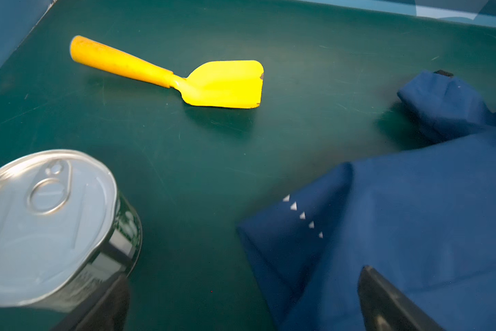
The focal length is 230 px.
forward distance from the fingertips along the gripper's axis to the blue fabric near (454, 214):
4.2cm
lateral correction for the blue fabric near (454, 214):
Right
